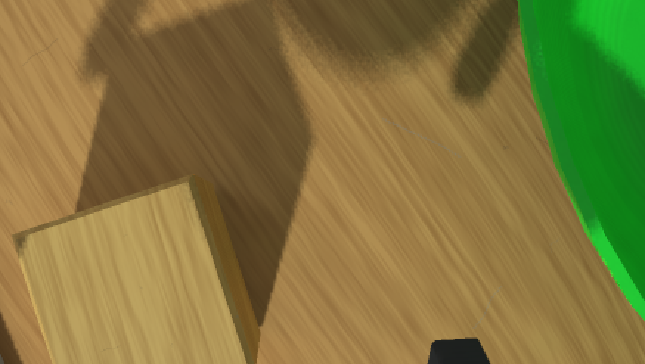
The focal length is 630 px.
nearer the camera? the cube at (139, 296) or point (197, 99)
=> The cube at (139, 296) is closer to the camera.
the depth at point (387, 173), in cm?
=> 17 centimeters from the camera.
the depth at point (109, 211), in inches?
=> Looks like 5 inches.
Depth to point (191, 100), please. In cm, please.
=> Approximately 17 centimeters.
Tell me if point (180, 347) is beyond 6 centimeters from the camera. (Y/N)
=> Y
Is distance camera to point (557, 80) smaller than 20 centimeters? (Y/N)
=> Y
